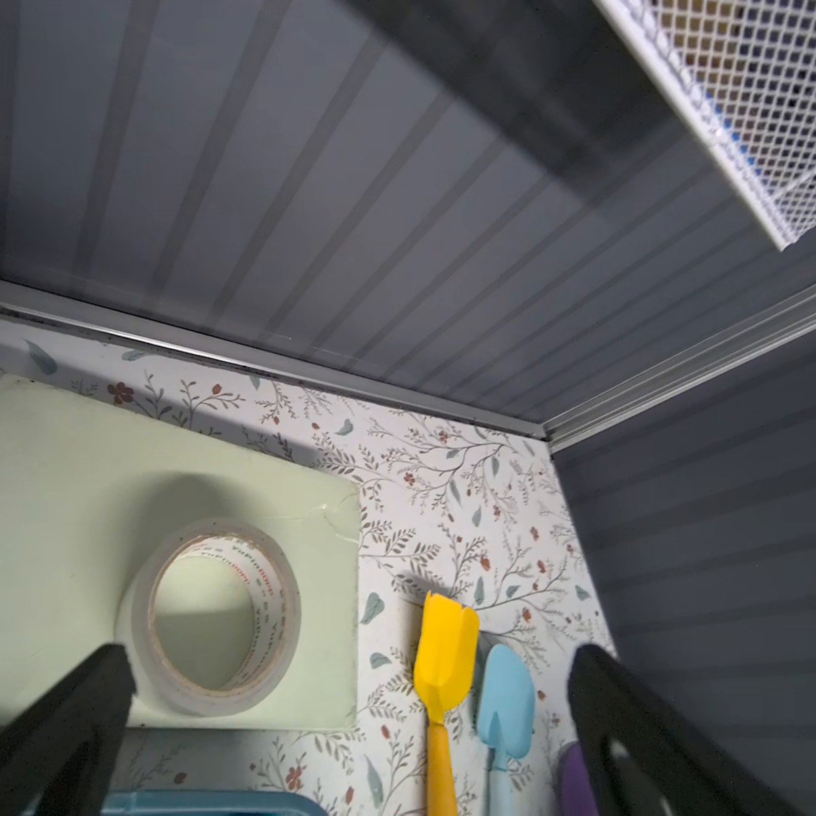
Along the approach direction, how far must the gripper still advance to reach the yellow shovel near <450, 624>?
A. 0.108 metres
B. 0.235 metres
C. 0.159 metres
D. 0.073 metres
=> B.
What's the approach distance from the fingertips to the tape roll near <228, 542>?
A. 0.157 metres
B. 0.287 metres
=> A.
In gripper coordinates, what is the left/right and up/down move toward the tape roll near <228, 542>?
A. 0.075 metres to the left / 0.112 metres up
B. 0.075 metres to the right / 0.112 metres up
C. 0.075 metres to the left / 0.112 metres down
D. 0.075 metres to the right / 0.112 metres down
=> C.
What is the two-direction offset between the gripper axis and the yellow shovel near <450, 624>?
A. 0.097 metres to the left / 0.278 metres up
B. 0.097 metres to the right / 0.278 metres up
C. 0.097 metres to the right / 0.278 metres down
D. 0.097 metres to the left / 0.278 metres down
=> C.
